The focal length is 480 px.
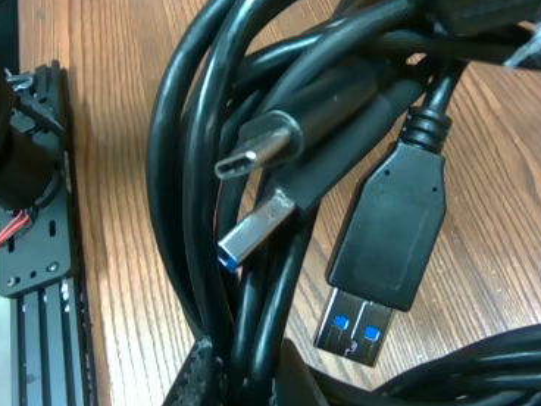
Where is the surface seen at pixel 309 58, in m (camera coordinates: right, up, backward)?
(0.007, 0.027, -0.088)

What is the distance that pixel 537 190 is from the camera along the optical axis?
0.347 m

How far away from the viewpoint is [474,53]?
91mm

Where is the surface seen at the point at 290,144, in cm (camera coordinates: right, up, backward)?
(0.3, 1.0, -8.3)

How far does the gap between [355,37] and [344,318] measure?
0.064 m

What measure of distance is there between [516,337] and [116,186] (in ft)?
1.284

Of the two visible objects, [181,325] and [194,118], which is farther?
[181,325]

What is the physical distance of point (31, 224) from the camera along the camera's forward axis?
412 mm

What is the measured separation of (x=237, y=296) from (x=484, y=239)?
29.4 cm

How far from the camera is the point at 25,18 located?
1.879 feet

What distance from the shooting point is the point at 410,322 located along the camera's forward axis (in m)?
0.332

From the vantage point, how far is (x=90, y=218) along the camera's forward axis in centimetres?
43.0

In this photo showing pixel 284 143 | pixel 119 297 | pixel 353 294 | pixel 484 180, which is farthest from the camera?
pixel 119 297

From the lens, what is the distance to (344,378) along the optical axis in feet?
1.082

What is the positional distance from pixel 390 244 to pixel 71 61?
20.07 inches

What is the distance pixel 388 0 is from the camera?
0.285 ft

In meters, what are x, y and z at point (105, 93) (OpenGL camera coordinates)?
(-0.172, 0.114, -0.488)

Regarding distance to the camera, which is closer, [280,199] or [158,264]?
[280,199]

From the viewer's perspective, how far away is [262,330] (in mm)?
88

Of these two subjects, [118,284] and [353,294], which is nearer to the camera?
[353,294]

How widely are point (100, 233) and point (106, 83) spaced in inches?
6.69

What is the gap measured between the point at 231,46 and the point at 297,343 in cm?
29.2

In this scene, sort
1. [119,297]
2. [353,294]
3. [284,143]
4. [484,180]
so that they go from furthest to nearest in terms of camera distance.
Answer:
[119,297]
[484,180]
[353,294]
[284,143]
